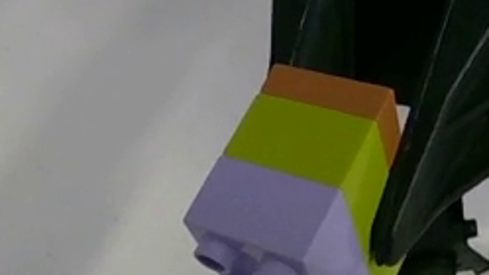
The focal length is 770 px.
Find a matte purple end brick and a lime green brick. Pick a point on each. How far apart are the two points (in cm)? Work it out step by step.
Matte purple end brick: pixel (275, 234), depth ~ 16.5 cm
Lime green brick: pixel (315, 144), depth ~ 17.4 cm
Offset in the image plane ~ 2.2 cm
Depth offset = 17.4 - 16.5 = 0.9 cm
Straight-line distance = sqrt(offset in the image plane**2 + depth offset**2) = sqrt(2.2**2 + 0.9**2) = 2.4 cm
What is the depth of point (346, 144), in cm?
17.2
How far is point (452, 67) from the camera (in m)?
0.19
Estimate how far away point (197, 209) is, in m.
0.17
